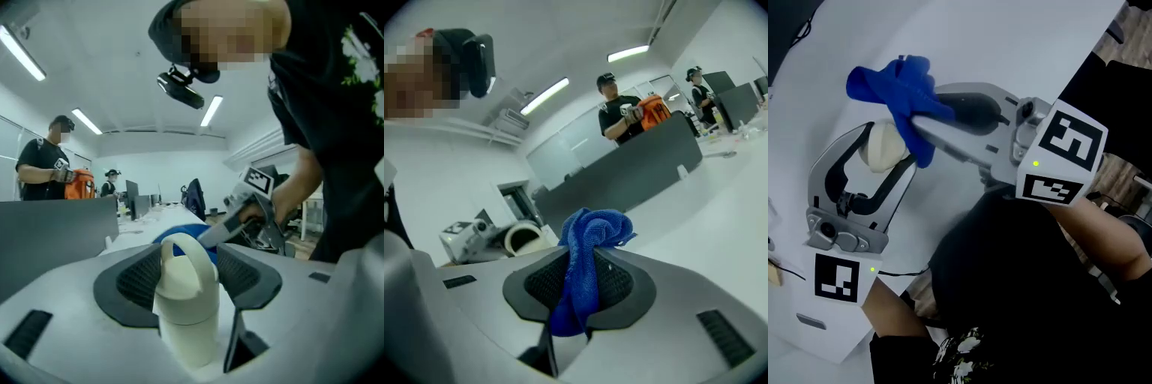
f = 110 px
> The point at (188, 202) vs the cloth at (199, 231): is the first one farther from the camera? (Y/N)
Y
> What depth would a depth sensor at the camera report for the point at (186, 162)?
12.1 feet
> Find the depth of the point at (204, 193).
12.4 feet
